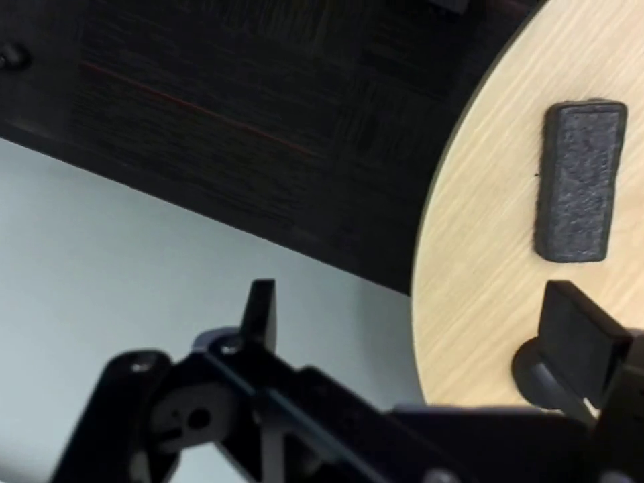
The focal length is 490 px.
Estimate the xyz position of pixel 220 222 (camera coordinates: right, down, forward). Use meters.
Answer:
(-0.246, -0.046, 1.185)

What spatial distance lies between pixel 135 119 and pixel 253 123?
11.17 inches

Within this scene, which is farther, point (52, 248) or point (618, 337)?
point (52, 248)

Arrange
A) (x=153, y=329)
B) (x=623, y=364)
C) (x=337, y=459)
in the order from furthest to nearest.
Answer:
1. (x=153, y=329)
2. (x=623, y=364)
3. (x=337, y=459)

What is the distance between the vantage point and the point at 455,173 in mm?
409

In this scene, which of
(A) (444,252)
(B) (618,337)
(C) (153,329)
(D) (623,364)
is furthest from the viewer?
(C) (153,329)

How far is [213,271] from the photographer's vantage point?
0.930m

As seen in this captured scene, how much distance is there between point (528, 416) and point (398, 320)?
0.959 meters

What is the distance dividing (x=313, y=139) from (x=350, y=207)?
0.181 meters

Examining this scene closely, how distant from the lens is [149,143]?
1.170 m

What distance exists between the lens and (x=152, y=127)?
3.801ft

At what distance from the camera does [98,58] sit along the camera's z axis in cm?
112.1

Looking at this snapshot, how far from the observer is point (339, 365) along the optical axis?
2.589 ft

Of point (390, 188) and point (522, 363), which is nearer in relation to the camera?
point (522, 363)

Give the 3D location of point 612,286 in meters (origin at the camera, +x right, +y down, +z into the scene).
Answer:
(0.253, 0.039, 0.433)

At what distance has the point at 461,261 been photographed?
0.434 metres

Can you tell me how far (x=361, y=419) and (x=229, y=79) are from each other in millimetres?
1118

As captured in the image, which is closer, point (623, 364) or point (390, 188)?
point (623, 364)

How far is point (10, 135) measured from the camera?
1.190 meters

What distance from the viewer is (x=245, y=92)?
111.2 cm

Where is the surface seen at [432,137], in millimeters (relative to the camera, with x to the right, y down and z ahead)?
(246, -233, 1105)

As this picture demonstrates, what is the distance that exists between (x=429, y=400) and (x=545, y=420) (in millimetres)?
413
